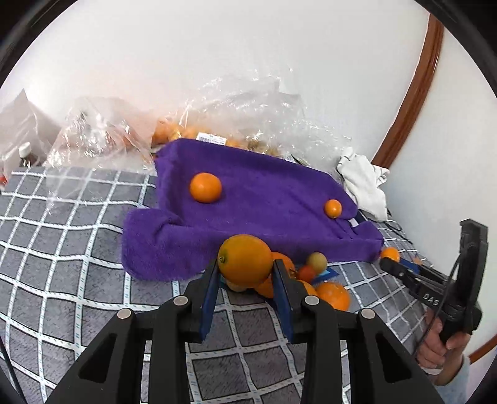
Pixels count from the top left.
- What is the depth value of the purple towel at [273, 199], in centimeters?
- It's 29.8 centimeters away.
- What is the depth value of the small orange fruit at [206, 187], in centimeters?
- It's 22.1 centimeters away.
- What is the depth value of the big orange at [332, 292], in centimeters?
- It's 16.4 centimeters away.
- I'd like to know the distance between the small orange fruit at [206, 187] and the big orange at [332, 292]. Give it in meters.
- Close to 0.180 meters.
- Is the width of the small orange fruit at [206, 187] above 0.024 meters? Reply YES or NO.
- YES
